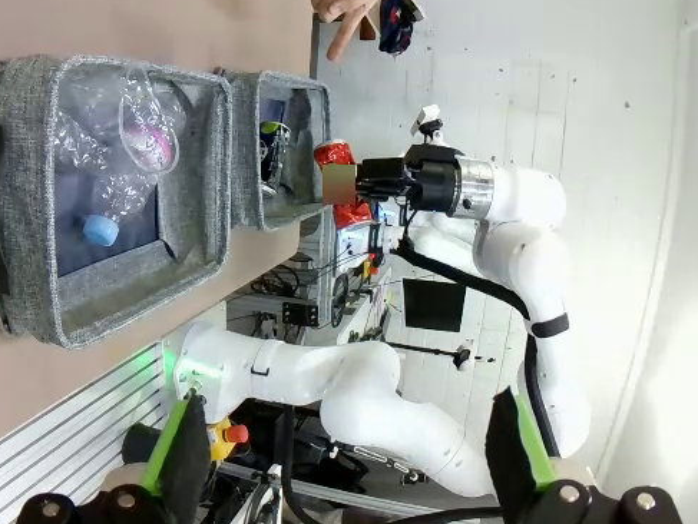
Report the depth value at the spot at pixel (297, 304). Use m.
The camera is separated from the spot at pixel (297, 304) by 2.12 meters.
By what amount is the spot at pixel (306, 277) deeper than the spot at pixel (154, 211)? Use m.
The offset in depth of the spot at pixel (306, 277) relative to the spot at pixel (154, 211) is 1.52 meters.
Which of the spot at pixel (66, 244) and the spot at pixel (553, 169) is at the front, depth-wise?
Between the spot at pixel (66, 244) and the spot at pixel (553, 169), the one more in the foreground is the spot at pixel (66, 244).
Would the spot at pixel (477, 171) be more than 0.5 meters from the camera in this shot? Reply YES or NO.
YES
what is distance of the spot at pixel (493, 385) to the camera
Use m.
In this image, the depth of the spot at pixel (493, 385) is roughly 3.65 meters.
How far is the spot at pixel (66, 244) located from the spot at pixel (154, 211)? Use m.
The spot at pixel (66, 244) and the spot at pixel (154, 211) sit about 0.14 meters from each other.
